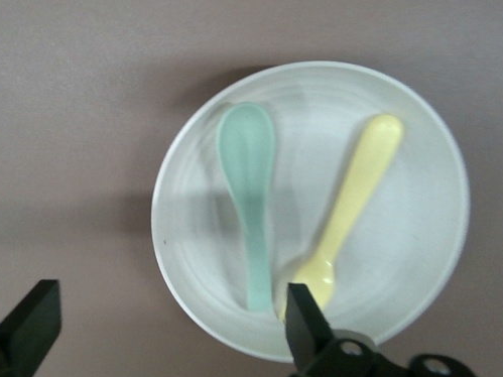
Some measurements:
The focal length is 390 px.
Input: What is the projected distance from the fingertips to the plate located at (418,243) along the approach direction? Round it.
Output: About 0.10 m, forward only.
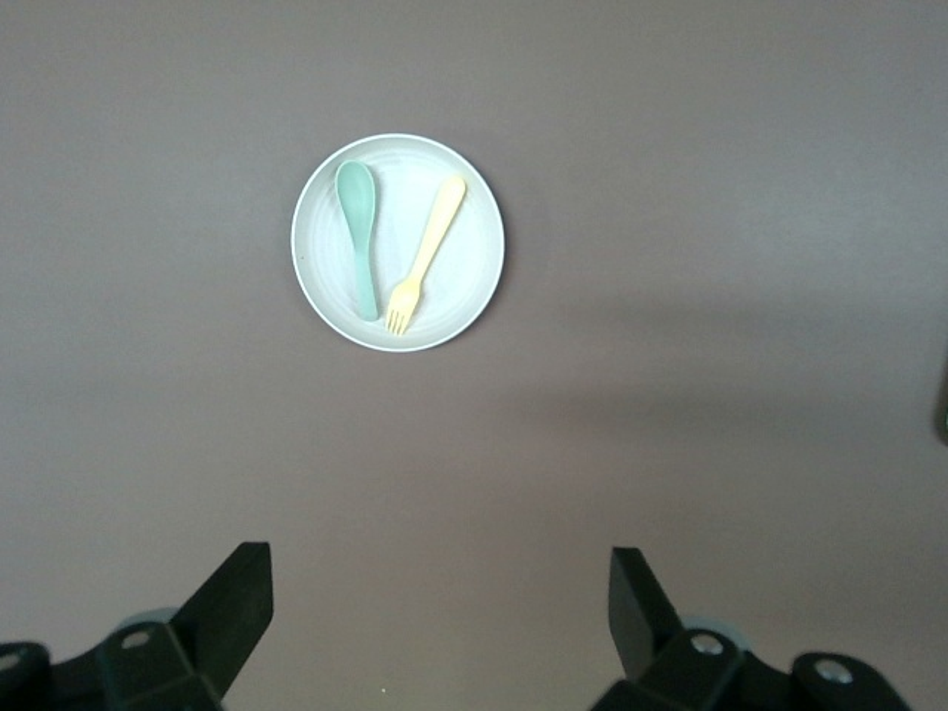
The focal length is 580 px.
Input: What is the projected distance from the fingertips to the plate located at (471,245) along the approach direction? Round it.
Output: About 0.40 m, forward only.
